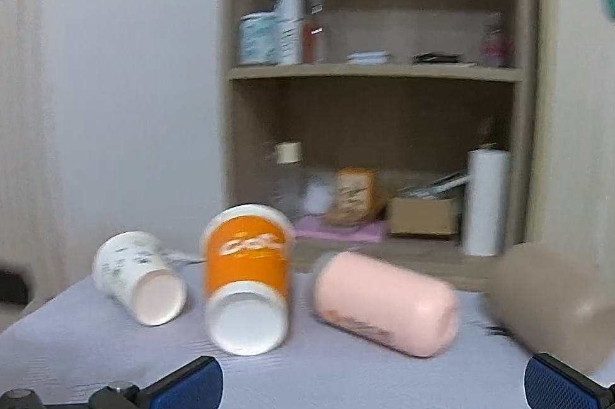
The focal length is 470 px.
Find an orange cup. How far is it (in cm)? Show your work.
Position in the image: (246, 245)
Edges: (204, 279), (288, 279)
Span in the image = 288 - 204 = 84 px
True span: about 6.8 cm
Distance = focal length * true span / span in the image = 470 * 6.8 / 84 = 38.0 cm
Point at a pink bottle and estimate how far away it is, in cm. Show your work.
Position in the image: (404, 310)
Edges: (313, 281), (458, 328)
Span in the image = sqrt((458 - 313)^2 + (328 - 281)^2) = 152 px
True span: about 11.9 cm
Distance = focal length * true span / span in the image = 470 * 11.9 / 152 = 36.8 cm
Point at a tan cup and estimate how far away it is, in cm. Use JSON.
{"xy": [554, 307], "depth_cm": 32.1}
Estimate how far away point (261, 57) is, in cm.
70.8
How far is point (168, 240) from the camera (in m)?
1.246
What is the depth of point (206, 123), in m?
1.107
